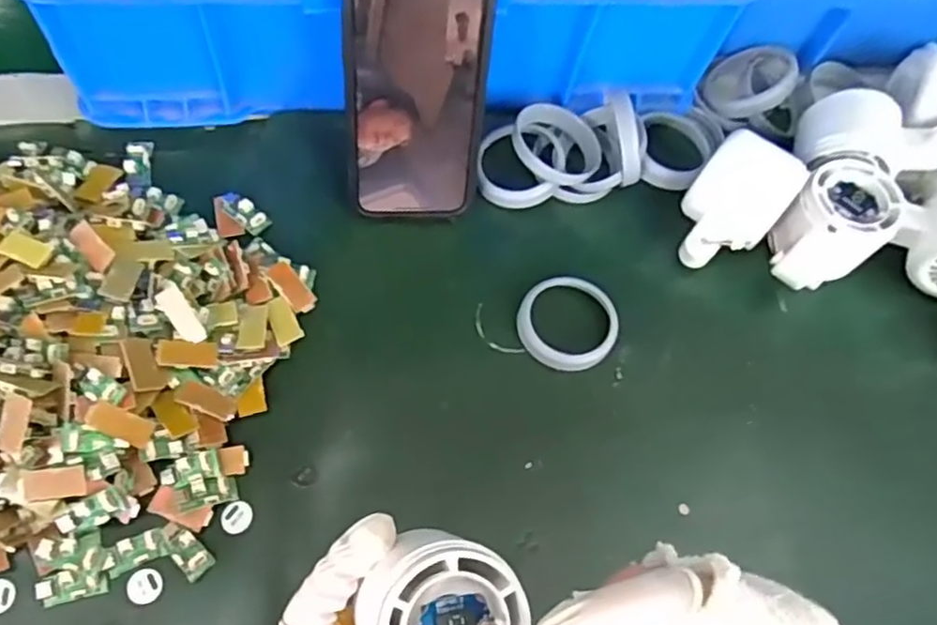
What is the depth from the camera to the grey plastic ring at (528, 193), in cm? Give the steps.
Edge pixels: (490, 132), (540, 204)
Real span parallel to the image plane ≈ 5.7 cm
Apparent span = √((540 − 490)² + (204 − 132)²) = 88 px
Focal length ≈ 670 px
Distance = focal length × real span ÷ apparent span = 670 × 5.7 ÷ 88 = 43.4 cm
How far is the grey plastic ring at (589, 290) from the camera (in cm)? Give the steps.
Edge pixels: (516, 324), (619, 324)
Real span parallel to the image plane ≈ 6.2 cm
Apparent span = 619 − 516 = 103 px
Distance = focal length × real span ÷ apparent span = 670 × 6.2 ÷ 103 = 40.3 cm
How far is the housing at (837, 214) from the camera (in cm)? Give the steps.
Edge pixels: (878, 165), (793, 289)
Real span parallel to the image plane ≈ 9.2 cm
Apparent span = √((878 − 793)² + (289 − 165)²) = 150 px
Distance = focal length × real span ÷ apparent span = 670 × 9.2 ÷ 150 = 41.1 cm
